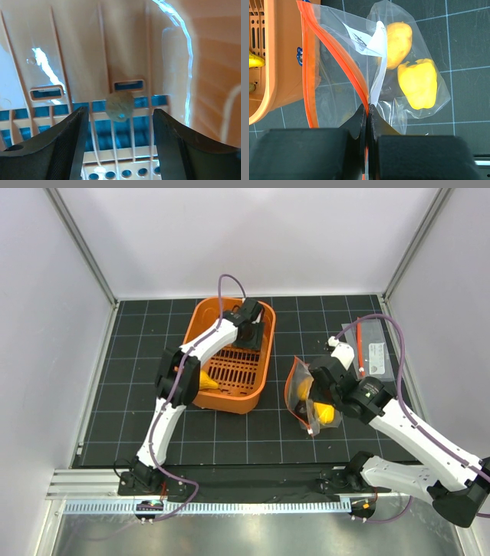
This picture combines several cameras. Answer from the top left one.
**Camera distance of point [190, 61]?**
~0.151 m

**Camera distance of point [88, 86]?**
~0.151 m

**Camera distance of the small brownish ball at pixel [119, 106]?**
~0.149 m

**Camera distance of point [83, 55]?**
~0.141 m

